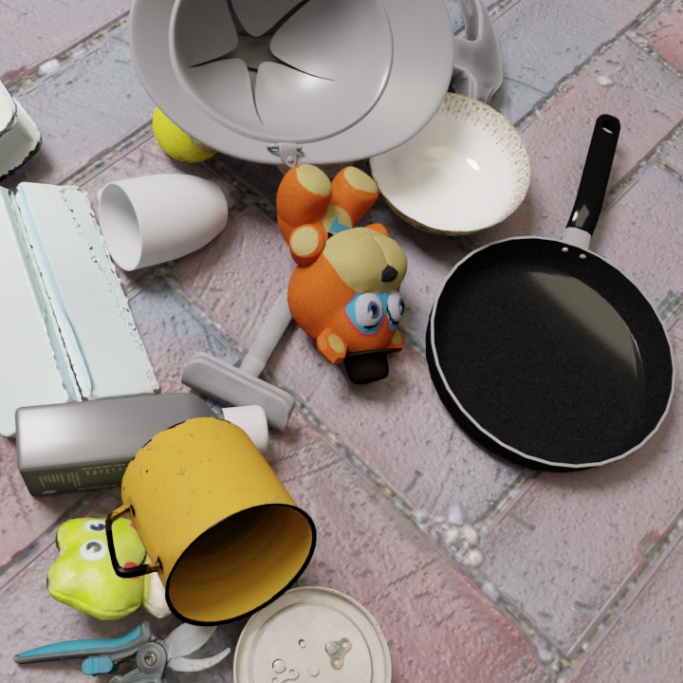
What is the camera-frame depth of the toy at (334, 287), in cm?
69.3
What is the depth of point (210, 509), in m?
0.509
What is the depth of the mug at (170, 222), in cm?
72.4
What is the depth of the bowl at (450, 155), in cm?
76.6
